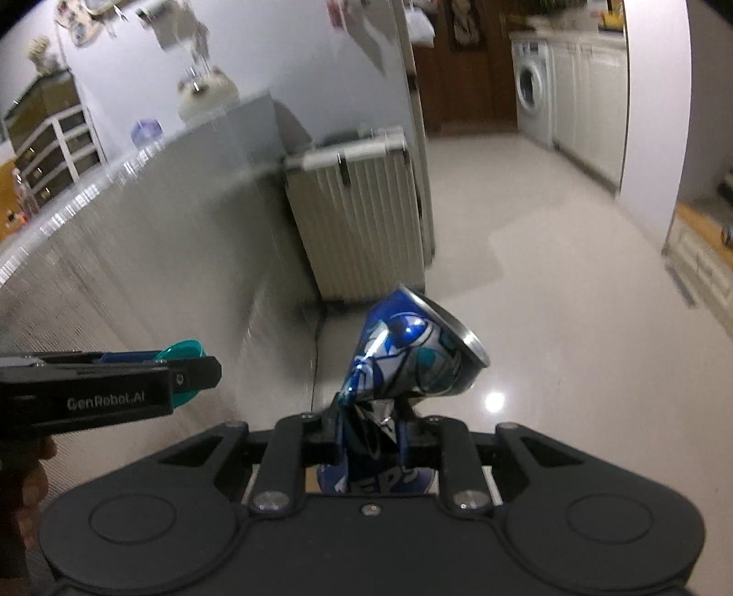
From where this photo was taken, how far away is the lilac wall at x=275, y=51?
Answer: 74.2 centimetres.
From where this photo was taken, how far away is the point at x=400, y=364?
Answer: 11.8 centimetres.
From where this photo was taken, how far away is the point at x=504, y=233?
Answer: 136.4 centimetres.
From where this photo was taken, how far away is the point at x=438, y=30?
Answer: 205.7 centimetres.
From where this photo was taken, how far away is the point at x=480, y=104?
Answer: 251.4 centimetres.
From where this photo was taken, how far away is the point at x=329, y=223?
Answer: 91.9 centimetres.
